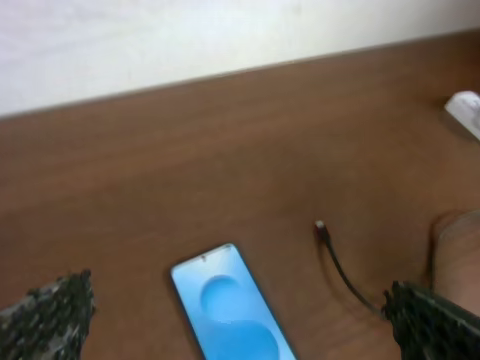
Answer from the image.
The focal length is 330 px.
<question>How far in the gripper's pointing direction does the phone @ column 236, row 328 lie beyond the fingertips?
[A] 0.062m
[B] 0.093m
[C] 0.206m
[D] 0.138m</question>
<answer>D</answer>
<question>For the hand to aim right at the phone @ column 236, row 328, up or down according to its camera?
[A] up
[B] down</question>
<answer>B</answer>
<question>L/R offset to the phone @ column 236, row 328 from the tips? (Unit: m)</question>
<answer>0.009m to the left</answer>
